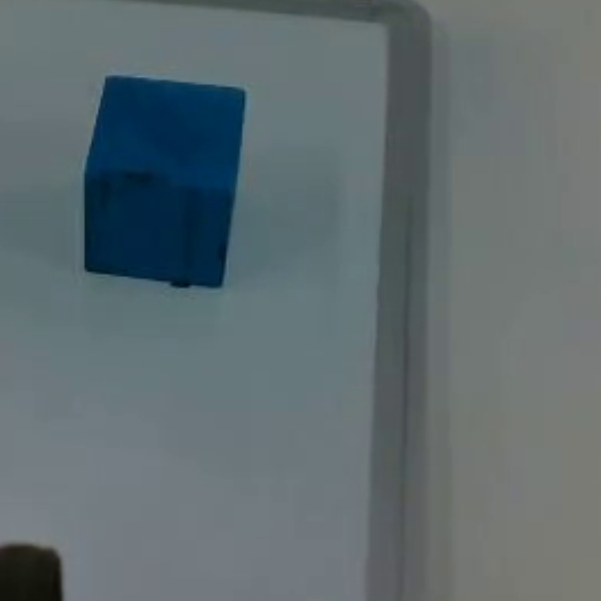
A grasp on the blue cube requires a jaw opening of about 49 mm.
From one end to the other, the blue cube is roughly 69 mm.
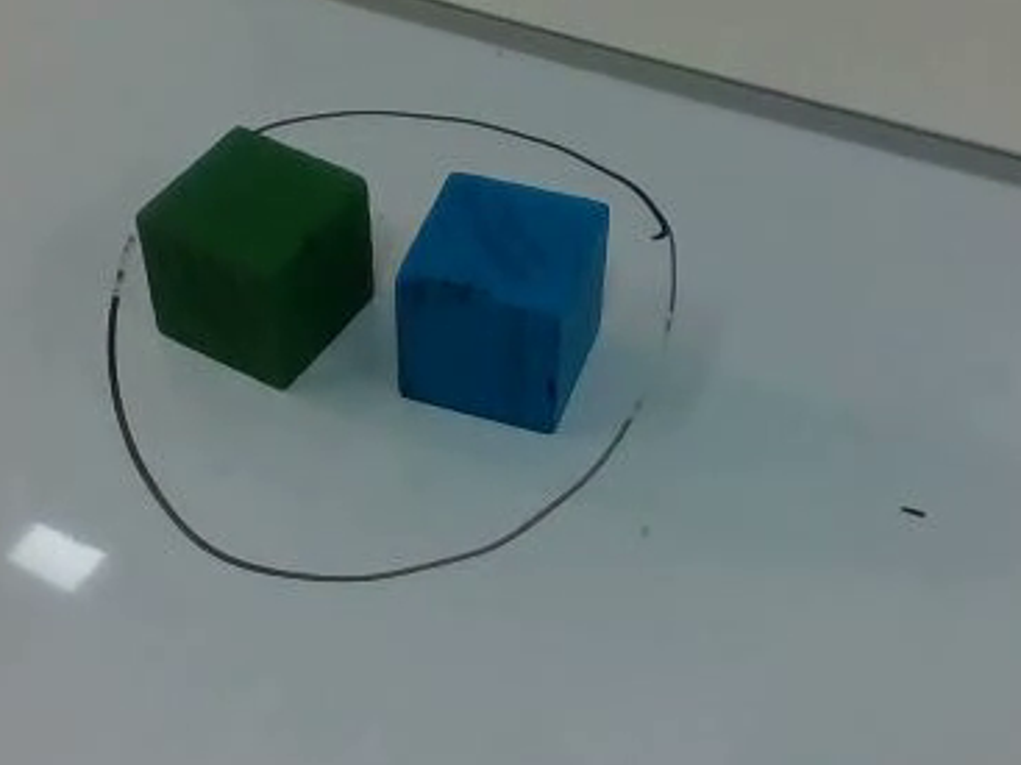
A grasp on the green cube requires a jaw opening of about 73 mm.
